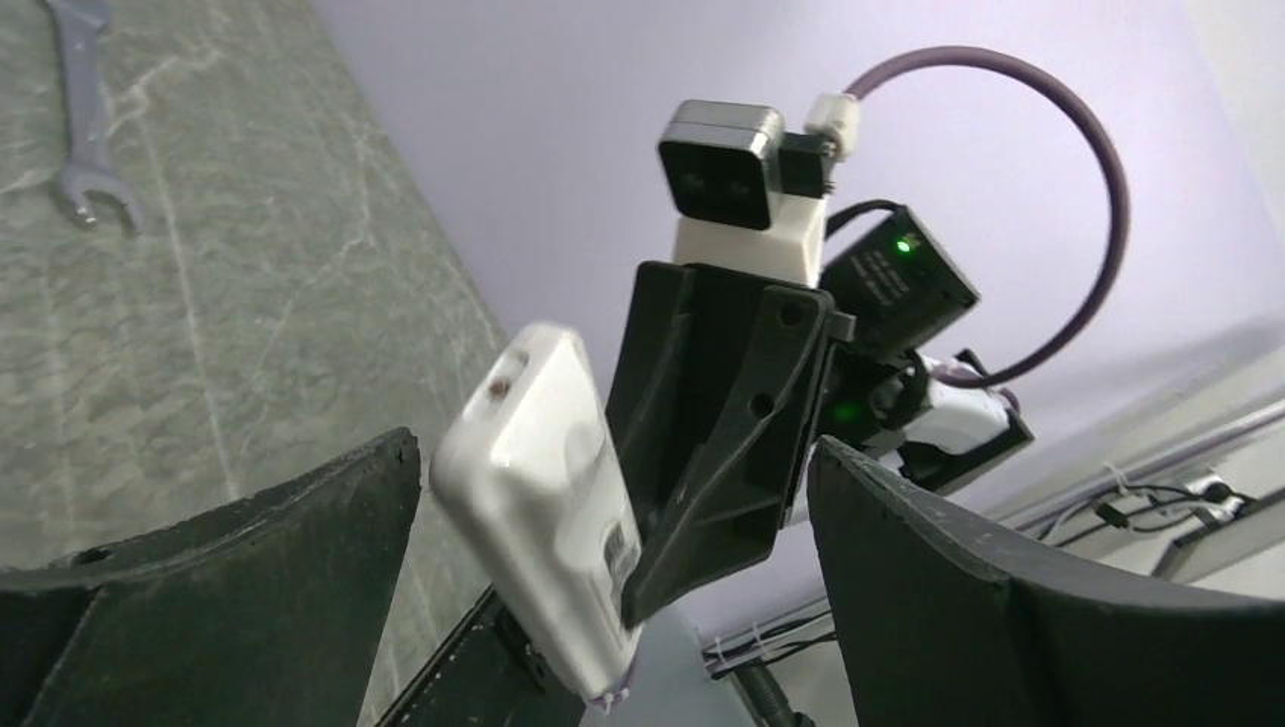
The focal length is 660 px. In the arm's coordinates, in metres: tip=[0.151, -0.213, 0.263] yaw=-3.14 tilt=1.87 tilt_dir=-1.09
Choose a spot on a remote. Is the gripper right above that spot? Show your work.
Remote: pixel (553, 502)
Going straight down, the gripper lands at: (588, 459)
Offset right in the image ≈ 0.000 m
Offset up in the image ≈ -0.012 m
Image right, in the arm's axes = (cos(yaw), sin(yaw)) = (cos(-3.14), sin(-3.14)) = (-1.000, -0.002)
Image up, in the arm's axes = (-sin(yaw), cos(yaw)) = (0.002, -1.000)
Move = offset right · image right + offset up · image up = 0.000 · (-1.000, -0.002) + (-0.012) · (0.002, -1.000) = (0.000, 0.012) m
New position = tip + move = (0.151, -0.213) + (0.000, 0.012) = (0.151, -0.201) m
Length of the move = √(0.000² + 0.012²) = 0.012 m
Lined up (within 0.02 m)? 0.012 < 0.02, so yes
